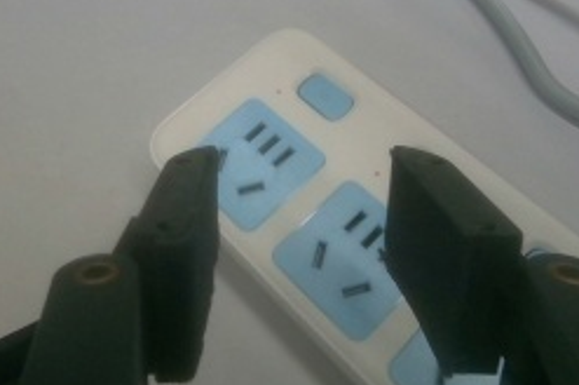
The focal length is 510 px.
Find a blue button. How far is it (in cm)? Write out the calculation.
Pixel: (319, 90)
Edge pixels: (307, 79), (344, 115)
Span in pixels = √((344 - 307)² + (115 - 79)²) = 52 px
True span ≈ 1.8 cm
Distance from the camera = focal length · true span / span in pixels = 510 · 1.8 / 52 = 17.7 cm
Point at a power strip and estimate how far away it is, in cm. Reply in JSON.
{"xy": [303, 123], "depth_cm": 16.2}
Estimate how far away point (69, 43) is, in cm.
22.1
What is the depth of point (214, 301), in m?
0.169
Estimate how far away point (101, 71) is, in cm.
21.3
